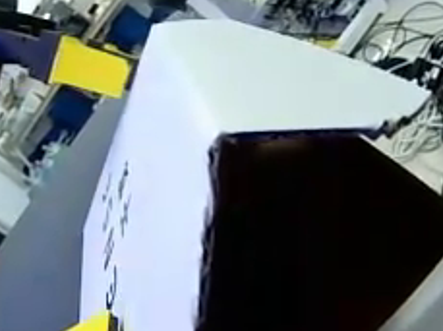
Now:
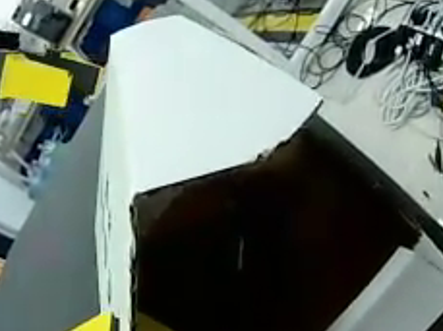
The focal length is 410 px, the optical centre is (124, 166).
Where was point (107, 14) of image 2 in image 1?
[125, 22]
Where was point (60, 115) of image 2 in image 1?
[70, 118]
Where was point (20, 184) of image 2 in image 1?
[20, 183]
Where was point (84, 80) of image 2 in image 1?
moved
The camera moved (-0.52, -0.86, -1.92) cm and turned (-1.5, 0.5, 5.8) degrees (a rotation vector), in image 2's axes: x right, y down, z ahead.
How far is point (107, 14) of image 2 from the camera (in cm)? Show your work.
In image 1: (125, 22)
Lens distortion: too large to triangulate
Estimated depth ~ 428.4 cm
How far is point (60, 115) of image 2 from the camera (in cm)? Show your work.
In image 1: (70, 118)
Lens distortion: small
Without the rotation = (70, 118) rotated by (1.5, -0.5, -5.8) degrees = (61, 113)
Shift in y = 113 - 115 = -2 px, too small to triangulate
Estimated depth ~ 472.7 cm
